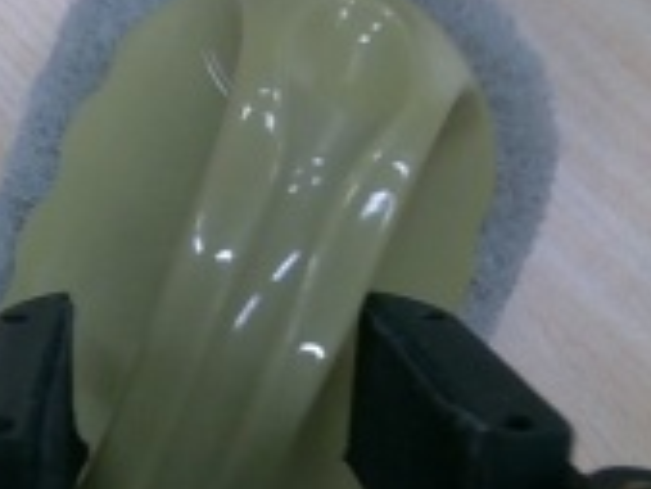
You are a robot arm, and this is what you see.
Guess how far the glossy olive handle @ (252, 294) is from the lens. Measure in centimetres. Roughly is fine. Digits only. -> 9
depth of point (286, 152)
Measure in centimetres. Roughly is fine. Digits only. -> 10
How far back from the lens is point (213, 298)? Measure in centimetres. Roughly is fine. Digits only. -> 9
Compute the norm of the vector from the glossy olive handle @ (252, 294) to point (248, 205). Measure in centimetres. Roughly is fine. Digits only. -> 1
